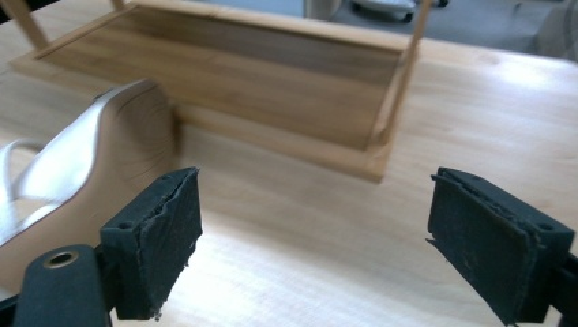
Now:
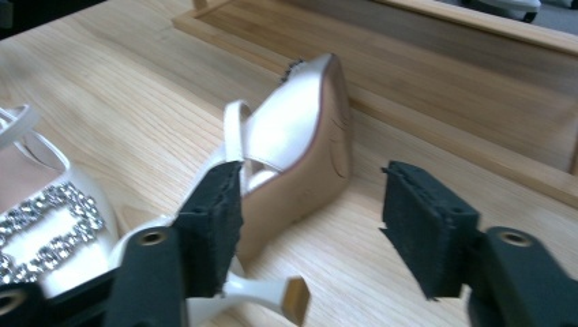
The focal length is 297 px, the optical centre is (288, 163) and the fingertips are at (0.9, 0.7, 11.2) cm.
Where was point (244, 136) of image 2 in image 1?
[22, 175]
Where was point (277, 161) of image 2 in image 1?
[57, 193]
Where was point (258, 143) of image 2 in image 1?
[37, 180]
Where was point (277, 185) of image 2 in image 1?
[56, 218]
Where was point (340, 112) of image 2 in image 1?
[135, 135]
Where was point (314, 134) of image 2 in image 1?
[94, 161]
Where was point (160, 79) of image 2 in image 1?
out of view
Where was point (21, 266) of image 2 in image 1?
out of view
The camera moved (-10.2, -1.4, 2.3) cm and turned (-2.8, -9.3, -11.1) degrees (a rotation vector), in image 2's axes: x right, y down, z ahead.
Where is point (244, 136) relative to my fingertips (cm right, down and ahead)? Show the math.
In image 1: (22, 175)
Lens distortion: small
Without the rotation = (22, 175) rotated by (2.8, 9.3, 11.1) degrees = (101, 119)
Parallax in x = 101 - 244 = -143 px
Pixels from centre = 101 - 288 = -187 px
Depth = (focal length × move right - pixels from centre × move ahead) / parallax = (297 × (-10.2) - (-187) × 2.3) / (-143) = (-3029.4 - (-430.1)) / (-143) = -2599.3 / (-143) = 18.2 cm
Right of the camera = (x - centre x) × depth / focal length = (244 - 288) × 18.2 / 297 = -2.7 cm
Down from the camera = (y - centre y) × depth / focal length = (136 - 163) × 18.2 / 297 = -1.7 cm
From the fingertips = (right, down, depth) - fingertips = (-2.7, -1.7, 18.2) - (0.9, 0.7, 11.2) = (-3.6, -2.4, 7.0) cm
Would closing now pinch that exact spot? no
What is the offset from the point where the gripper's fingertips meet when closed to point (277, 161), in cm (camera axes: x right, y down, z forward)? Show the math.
In image 1: (57, 193)
Lens distortion: small
Without the rotation = (57, 193) rotated by (2.8, 9.3, 11.1) degrees = (126, 140)
Parallax in x = 126 - 277 = -151 px
Pixels from centre = 126 - 288 = -162 px
Depth = (focal length × move right - pixels from centre × move ahead) / parallax = (297 × (-10.2) - (-162) × 2.3) / (-151) = (-3029.4 - (-372.6)) / (-151) = -2656.8 / (-151) = 17.6 cm
Right of the camera = (x - centre x) × depth / focal length = (277 - 288) × 17.6 / 297 = -0.7 cm
Down from the camera = (y - centre y) × depth / focal length = (161 - 163) × 17.6 / 297 = -0.1 cm
From the fingertips = (right, down, depth) - fingertips = (-0.7, -0.1, 17.6) - (0.9, 0.7, 11.2) = (-1.6, -0.8, 6.4) cm
Would closing now pinch that exact spot? no
